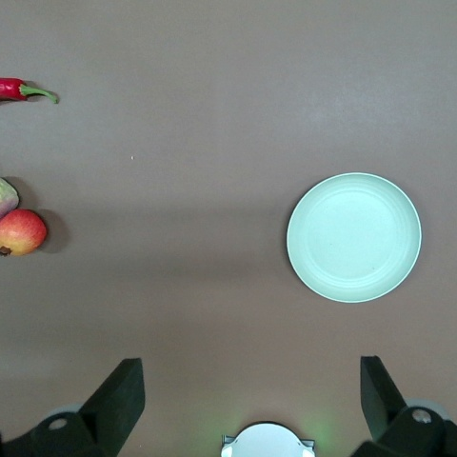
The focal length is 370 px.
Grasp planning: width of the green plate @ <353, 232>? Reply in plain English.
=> The green plate @ <353, 232>: about 22.3 cm.
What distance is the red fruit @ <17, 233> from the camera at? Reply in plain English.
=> Somewhere near 60.1 cm.
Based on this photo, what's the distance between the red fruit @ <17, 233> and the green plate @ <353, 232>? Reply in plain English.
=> Just about 55.9 cm.
